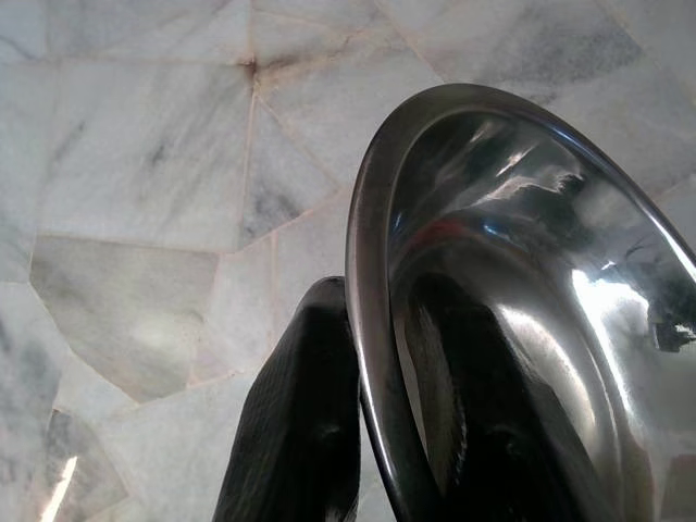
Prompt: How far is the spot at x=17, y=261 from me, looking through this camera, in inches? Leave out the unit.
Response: 32.4

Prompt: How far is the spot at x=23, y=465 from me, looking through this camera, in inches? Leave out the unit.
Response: 31.1

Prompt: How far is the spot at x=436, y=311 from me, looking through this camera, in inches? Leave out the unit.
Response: 3.0

